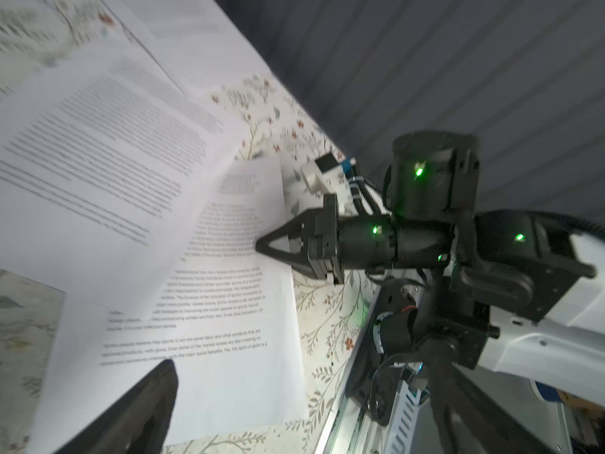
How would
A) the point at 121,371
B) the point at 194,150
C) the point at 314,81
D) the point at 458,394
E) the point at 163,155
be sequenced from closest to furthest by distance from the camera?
1. the point at 458,394
2. the point at 121,371
3. the point at 163,155
4. the point at 194,150
5. the point at 314,81

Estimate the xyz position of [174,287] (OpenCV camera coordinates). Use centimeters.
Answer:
(-13.1, 5.8, 26.2)

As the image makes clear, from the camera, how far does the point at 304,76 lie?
54.9 centimetres

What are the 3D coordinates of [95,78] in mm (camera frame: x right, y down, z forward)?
(-246, -165, 303)

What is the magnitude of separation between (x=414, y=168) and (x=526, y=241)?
0.344 feet

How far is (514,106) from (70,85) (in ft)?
2.009

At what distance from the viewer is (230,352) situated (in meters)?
0.266

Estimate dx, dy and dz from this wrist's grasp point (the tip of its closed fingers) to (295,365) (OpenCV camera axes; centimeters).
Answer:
(-0.7, 10.0, 20.4)

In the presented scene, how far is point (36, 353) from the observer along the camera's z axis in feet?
0.635

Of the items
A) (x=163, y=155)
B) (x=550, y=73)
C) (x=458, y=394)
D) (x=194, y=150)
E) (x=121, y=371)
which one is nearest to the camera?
(x=458, y=394)

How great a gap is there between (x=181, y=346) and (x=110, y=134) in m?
0.232

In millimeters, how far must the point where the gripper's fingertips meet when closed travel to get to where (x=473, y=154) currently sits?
194

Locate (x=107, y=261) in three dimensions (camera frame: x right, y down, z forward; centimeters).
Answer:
(-18.4, 3.1, 23.9)

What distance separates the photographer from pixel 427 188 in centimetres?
21.1

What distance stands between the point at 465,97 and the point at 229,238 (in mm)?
442

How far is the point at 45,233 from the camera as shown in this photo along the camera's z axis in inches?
8.80

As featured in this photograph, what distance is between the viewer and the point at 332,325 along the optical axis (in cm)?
34.6

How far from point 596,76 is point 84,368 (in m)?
0.665

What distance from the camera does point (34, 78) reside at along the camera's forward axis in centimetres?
26.7

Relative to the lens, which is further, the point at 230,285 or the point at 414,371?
the point at 414,371

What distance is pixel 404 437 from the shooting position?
1.099 feet

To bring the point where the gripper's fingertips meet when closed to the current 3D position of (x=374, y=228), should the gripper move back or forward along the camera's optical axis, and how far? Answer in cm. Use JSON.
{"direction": "forward", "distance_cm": 16.5}

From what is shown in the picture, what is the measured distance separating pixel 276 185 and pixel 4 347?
307mm

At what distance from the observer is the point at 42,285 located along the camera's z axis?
8.27 inches

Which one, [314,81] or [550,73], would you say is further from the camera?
[314,81]

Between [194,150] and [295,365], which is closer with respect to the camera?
[295,365]

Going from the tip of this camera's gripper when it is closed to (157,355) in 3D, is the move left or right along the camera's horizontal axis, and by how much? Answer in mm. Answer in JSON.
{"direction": "left", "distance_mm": 132}
